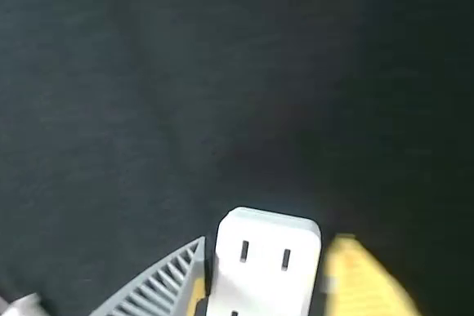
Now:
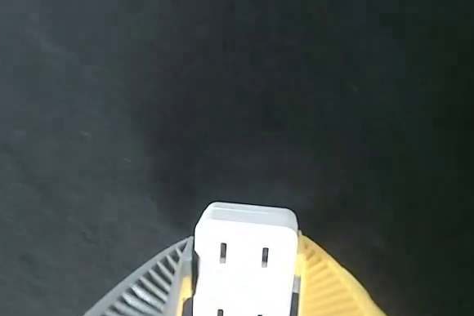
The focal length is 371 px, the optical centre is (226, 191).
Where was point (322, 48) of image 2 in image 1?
out of view
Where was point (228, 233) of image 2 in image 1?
moved
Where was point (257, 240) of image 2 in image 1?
moved
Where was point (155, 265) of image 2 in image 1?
on the gripper
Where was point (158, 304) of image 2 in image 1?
moved
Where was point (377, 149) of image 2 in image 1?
out of view
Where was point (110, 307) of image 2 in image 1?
on the gripper
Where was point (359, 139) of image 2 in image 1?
out of view
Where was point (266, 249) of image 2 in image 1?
moved
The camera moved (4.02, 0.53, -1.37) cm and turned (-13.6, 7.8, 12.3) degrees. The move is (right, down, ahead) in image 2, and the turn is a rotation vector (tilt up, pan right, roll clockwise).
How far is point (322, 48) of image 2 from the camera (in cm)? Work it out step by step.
Match in image 1: out of view, so can't triangulate
Estimated depth ≈ 10.7 cm
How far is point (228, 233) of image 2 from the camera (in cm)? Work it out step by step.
Match in image 1: it moved, so can't triangulate
Estimated depth ≈ 10.9 cm
